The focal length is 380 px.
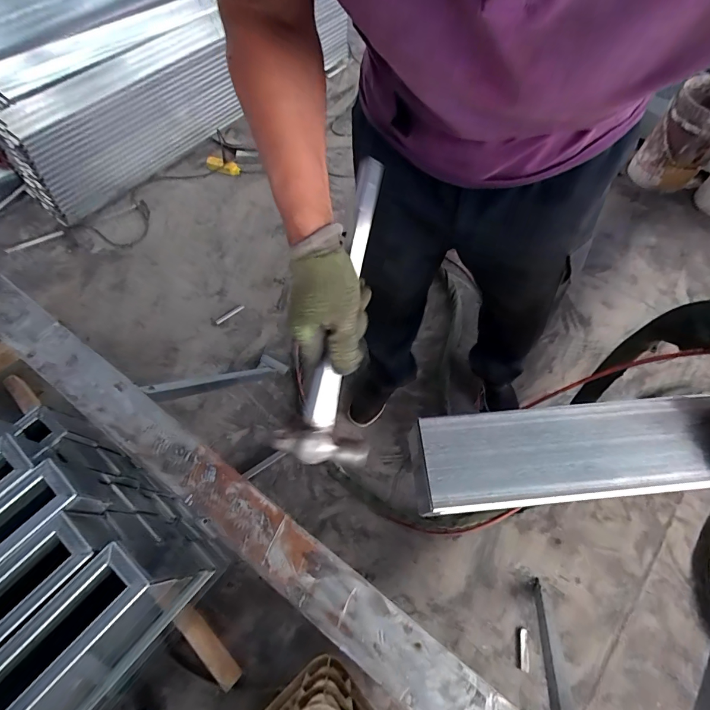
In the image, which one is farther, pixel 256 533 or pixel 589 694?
pixel 589 694

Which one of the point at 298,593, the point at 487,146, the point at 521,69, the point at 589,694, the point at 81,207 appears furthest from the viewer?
the point at 81,207

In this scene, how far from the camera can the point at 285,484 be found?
3.822 ft

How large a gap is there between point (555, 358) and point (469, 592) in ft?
2.720

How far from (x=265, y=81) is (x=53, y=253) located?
1629mm

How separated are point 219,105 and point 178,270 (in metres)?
0.880

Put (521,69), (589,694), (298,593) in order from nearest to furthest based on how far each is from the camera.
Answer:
1. (521,69)
2. (298,593)
3. (589,694)

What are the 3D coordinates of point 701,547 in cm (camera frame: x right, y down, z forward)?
(103.7, 57.5, 112.9)

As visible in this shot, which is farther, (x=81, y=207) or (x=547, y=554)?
(x=81, y=207)

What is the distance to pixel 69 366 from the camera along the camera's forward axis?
617 mm

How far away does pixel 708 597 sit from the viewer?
3.464 feet

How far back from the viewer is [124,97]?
1493 millimetres

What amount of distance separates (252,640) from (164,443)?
0.768m

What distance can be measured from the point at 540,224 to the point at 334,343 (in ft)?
1.425

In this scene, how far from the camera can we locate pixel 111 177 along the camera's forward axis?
1512 mm

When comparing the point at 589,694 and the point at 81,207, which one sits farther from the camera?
the point at 81,207

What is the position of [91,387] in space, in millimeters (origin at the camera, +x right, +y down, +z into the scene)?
(-422, 53, 603)

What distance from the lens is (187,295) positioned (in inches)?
56.99

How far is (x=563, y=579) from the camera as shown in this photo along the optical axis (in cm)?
106.7

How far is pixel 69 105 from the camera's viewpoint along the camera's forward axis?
1315 mm

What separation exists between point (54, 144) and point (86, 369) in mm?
1174

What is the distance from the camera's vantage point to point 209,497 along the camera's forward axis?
0.546 m

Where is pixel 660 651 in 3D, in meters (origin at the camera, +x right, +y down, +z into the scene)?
(0.816, 0.792, 1.007)
